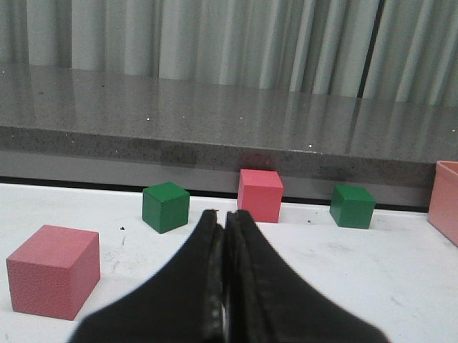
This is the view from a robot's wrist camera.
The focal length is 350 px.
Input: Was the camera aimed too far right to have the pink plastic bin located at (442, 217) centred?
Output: no
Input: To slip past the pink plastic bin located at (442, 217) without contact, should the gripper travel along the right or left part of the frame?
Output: left
